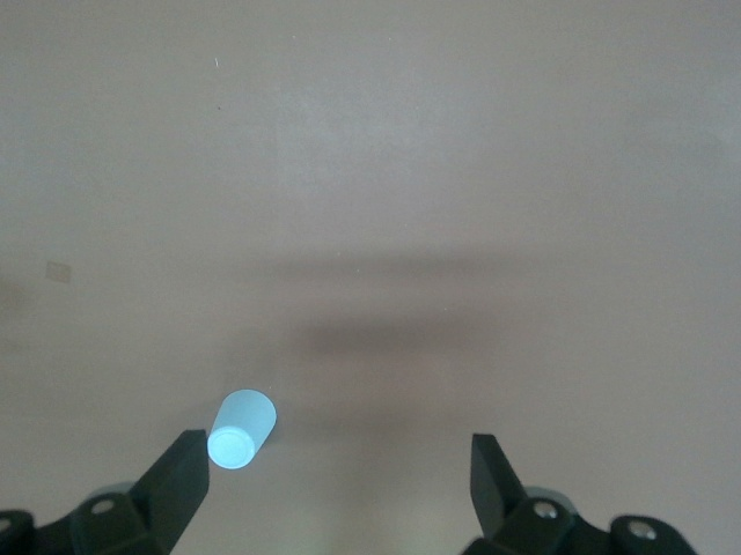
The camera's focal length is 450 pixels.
[INFO] the blue cup L-R distance from jaws (centimetres; positive means right): -13.7
[INFO] depth reading for the blue cup (centimetres): 51.6
